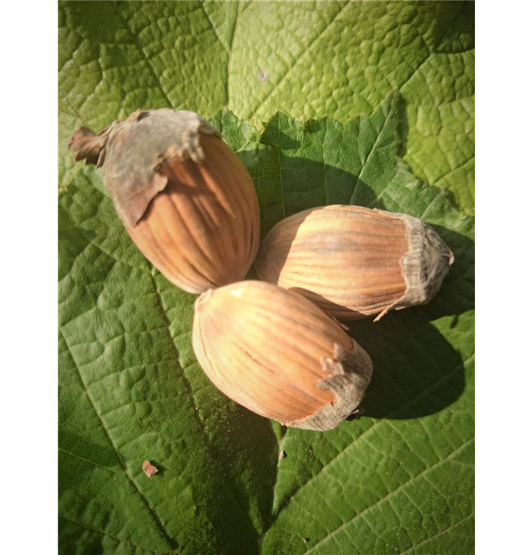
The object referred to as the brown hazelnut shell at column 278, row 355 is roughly two centimetres long.
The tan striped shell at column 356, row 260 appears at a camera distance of ten centimetres.
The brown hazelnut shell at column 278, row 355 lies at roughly nine centimetres from the camera.
